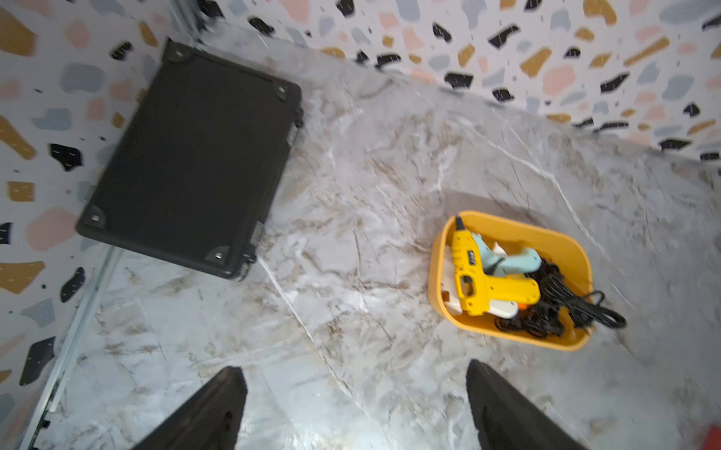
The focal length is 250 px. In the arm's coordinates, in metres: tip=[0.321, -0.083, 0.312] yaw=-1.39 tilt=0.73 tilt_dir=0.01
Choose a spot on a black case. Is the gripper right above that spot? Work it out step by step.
Black case: pixel (181, 199)
Where the gripper would land: (327, 321)
Offset right in the image ≈ -0.200 m
Offset up in the image ≈ 0.152 m
Image right, in the arm's axes = (cos(yaw), sin(yaw)) = (cos(-1.39), sin(-1.39)) = (0.180, -0.984)
Image up, in the arm's axes = (-sin(yaw), cos(yaw)) = (0.984, 0.180)
Move = offset right · image right + offset up · image up = -0.200 · (0.180, -0.984) + 0.152 · (0.984, 0.180) = (0.114, 0.224) m
New position = tip + move = (0.321, -0.083) + (0.114, 0.224) = (0.435, 0.141) m
Distance to move = √(0.114² + 0.224²) = 0.251 m
Lined up (within 0.02 m)? 0.251 ≥ 0.02, so no
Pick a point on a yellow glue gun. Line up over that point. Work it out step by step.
Yellow glue gun: pixel (479, 288)
Where the gripper would land: (327, 321)
Offset right in the image ≈ 0.201 m
Offset up in the image ≈ 0.043 m
Image right, in the arm's axes = (cos(yaw), sin(yaw)) = (cos(-1.39), sin(-1.39)) = (0.180, -0.984)
Image up, in the arm's axes = (-sin(yaw), cos(yaw)) = (0.984, 0.180)
Move = offset right · image right + offset up · image up = 0.201 · (0.180, -0.984) + 0.043 · (0.984, 0.180) = (0.078, -0.190) m
New position = tip + move = (0.321, -0.083) + (0.078, -0.190) = (0.399, -0.273) m
Distance to move = √(0.078² + (-0.190)²) = 0.205 m
Lined up to begin with (within 0.02 m)? 0.205 ≥ 0.02, so no
